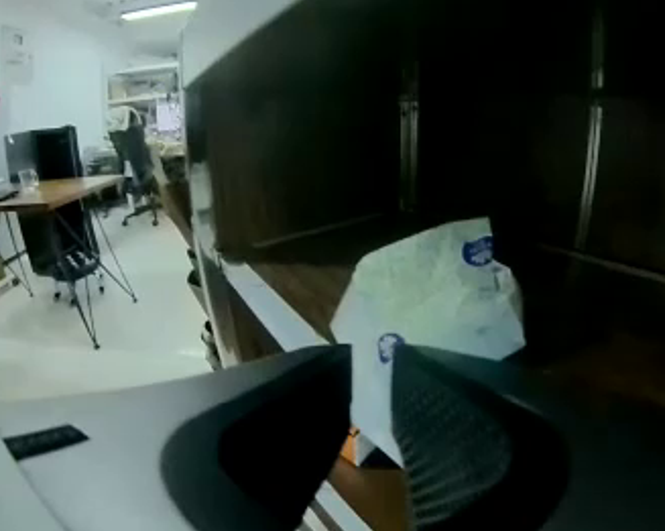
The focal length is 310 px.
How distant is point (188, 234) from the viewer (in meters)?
0.51

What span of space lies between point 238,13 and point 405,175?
1.648 ft

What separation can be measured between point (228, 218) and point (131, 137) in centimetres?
296.6

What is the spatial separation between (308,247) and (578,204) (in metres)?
0.40

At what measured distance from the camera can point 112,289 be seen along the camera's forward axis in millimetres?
1822

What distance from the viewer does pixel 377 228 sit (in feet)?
1.73

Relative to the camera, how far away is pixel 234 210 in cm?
44.4

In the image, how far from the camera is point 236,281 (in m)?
0.39

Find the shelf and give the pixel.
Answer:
(247, 304)

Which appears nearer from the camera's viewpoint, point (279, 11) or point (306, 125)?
point (279, 11)

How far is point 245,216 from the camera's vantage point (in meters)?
0.46

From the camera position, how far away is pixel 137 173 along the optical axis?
270.5 cm

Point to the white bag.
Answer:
(442,279)

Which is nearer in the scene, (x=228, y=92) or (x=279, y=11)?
(x=279, y=11)

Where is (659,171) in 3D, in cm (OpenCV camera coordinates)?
(39.5, -8.9, 23.3)

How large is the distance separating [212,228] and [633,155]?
1.912ft

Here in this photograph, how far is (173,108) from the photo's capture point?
3016 mm

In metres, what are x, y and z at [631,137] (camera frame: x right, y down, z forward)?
(0.373, -0.140, 0.249)
